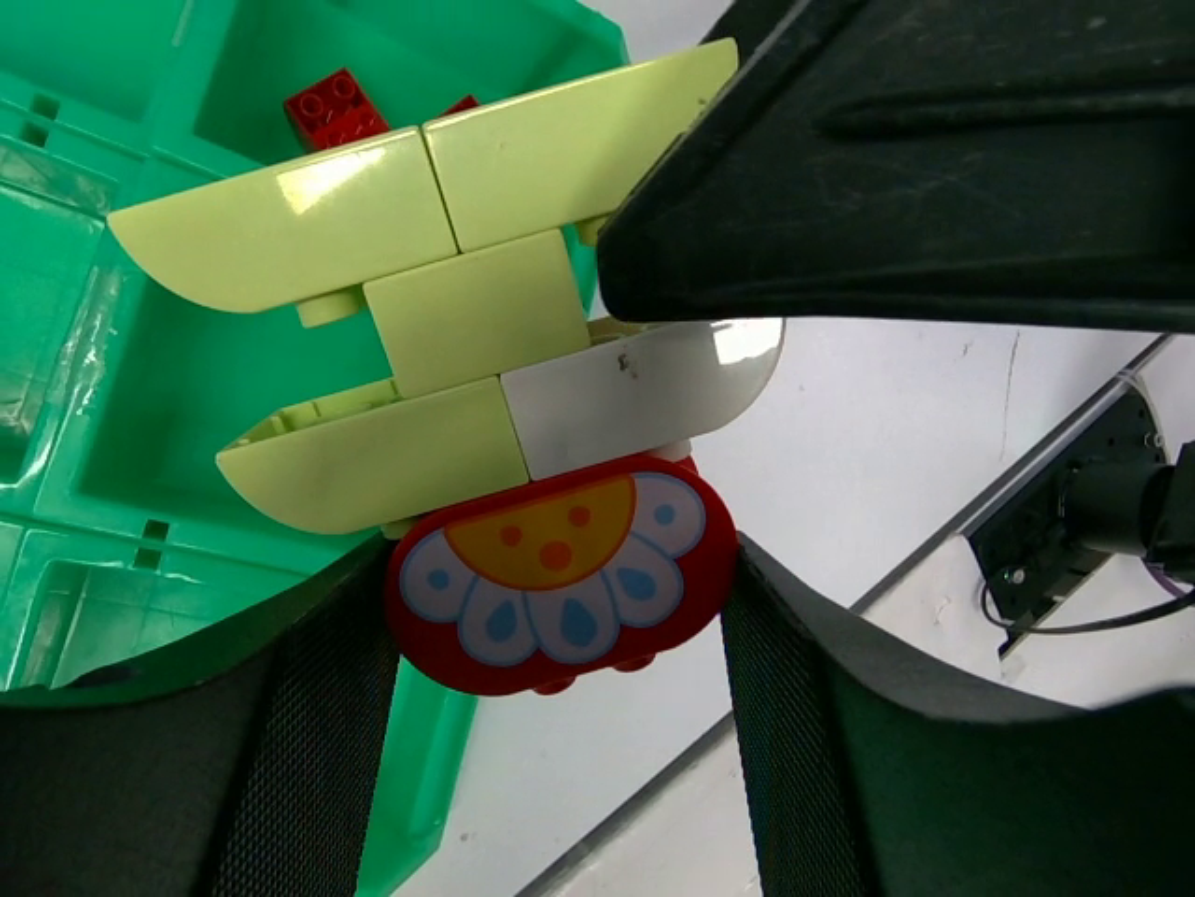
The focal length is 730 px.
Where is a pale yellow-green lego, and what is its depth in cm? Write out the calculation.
Pixel: (462, 318)
Edge pixels: (384, 341), (576, 287)
Size in pixels = sqrt((576 - 384)^2 + (341 - 287)^2) = 199 px
True size: about 3.1 cm
Depth = focal length * true size / size in pixels = 730 * 3.1 / 199 = 11.4 cm
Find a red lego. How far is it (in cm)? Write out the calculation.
Pixel: (333, 98)
Edge pixels: (299, 136), (367, 97)
Size in pixels = sqrt((367 - 299)^2 + (136 - 97)^2) = 78 px
True size: about 3.4 cm
Depth = focal length * true size / size in pixels = 730 * 3.4 / 78 = 31.8 cm
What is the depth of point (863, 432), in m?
0.455
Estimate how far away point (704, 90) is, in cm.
10.7
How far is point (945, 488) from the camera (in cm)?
48.3
